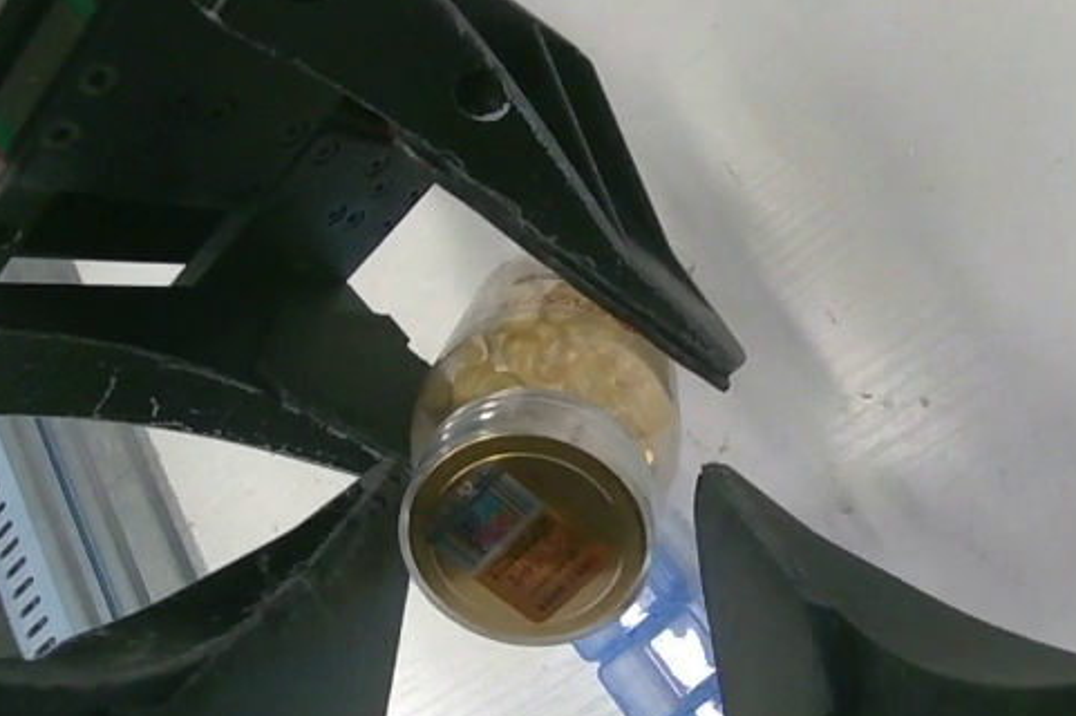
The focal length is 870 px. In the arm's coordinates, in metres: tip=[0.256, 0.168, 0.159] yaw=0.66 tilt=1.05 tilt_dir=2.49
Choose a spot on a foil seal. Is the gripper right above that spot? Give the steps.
Foil seal: pixel (524, 533)
Going straight down, the gripper lands at: (556, 480)
Error right in the picture ~ 0.002 m
Error up in the picture ~ -0.008 m
Picture right, in the arm's axes = (cos(yaw), sin(yaw)) = (cos(0.66), sin(0.66)) = (0.790, 0.613)
Picture up, in the arm's axes = (-sin(yaw), cos(yaw)) = (-0.613, 0.790)
Move = error right * picture right + error up * picture up = 0.002 * (0.790, 0.613) + (-0.008) * (-0.613, 0.790) = (0.006, -0.005) m
Target = tip + move = (0.256, 0.168) + (0.006, -0.005) = (0.262, 0.163) m
Length of the move = sqrt(0.006**2 + (-0.005)**2) = 0.008 m
Lined up (within 0.02 m)? 0.008 < 0.02, so yes
